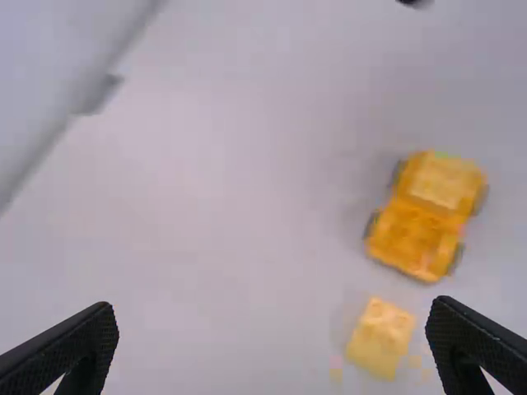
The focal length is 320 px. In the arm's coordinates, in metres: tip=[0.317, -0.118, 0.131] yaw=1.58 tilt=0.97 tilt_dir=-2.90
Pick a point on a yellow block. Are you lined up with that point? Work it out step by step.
Yellow block: pixel (381, 338)
Where the gripper would land if lowered vertically: (341, 345)
Offset right in the image ~ 0.029 m
Offset up in the image ~ 0.003 m
Image right, in the arm's axes = (cos(yaw), sin(yaw)) = (cos(1.58), sin(1.58)) = (-0.009, 1.000)
Image up, in the arm's axes = (-sin(yaw), cos(yaw)) = (-1.000, -0.009)
Move = offset right * image right + offset up * image up = 0.029 * (-0.009, 1.000) + 0.003 * (-1.000, -0.009) = (-0.003, 0.029) m
New position = tip + move = (0.317, -0.118) + (-0.003, 0.029) = (0.314, -0.089) m
Distance to move = sqrt((-0.003)**2 + 0.029**2) = 0.029 m
Lined up (within 0.02 m)? 0.029 >= 0.02, so no
